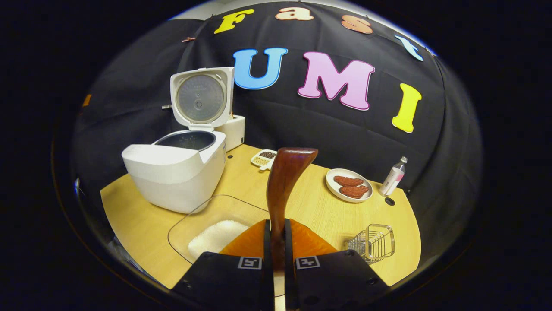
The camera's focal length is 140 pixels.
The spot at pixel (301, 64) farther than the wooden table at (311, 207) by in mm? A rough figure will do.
about 166 mm
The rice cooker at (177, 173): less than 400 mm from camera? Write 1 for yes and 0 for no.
1
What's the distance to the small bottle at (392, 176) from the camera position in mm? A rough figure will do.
about 388 mm
